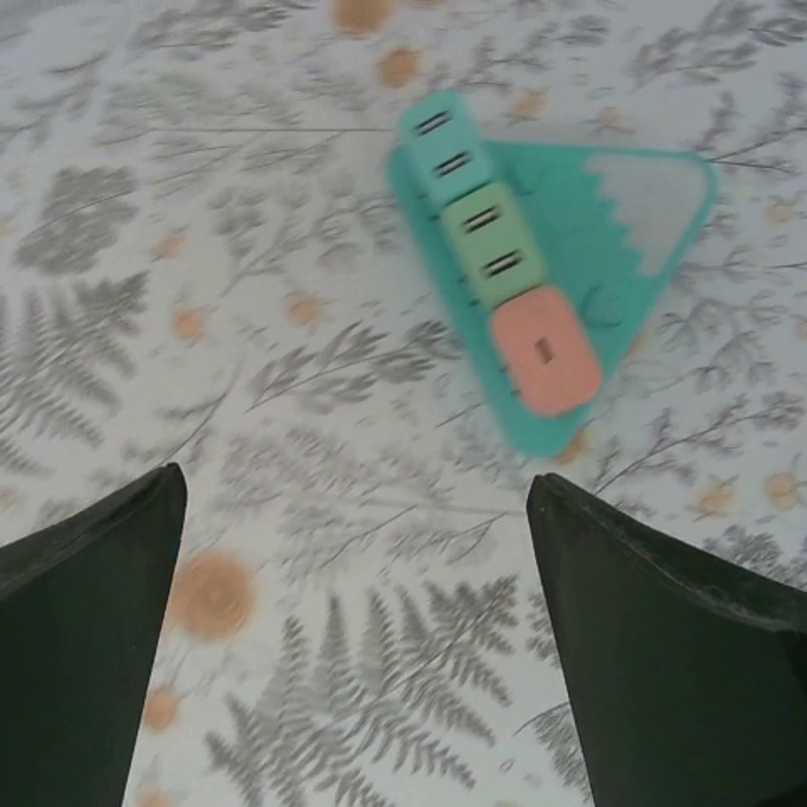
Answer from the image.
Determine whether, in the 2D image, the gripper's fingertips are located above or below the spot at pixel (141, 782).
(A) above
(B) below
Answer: A
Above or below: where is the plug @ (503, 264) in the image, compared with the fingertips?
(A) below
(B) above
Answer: B
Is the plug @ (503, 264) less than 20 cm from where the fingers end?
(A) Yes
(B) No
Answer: A
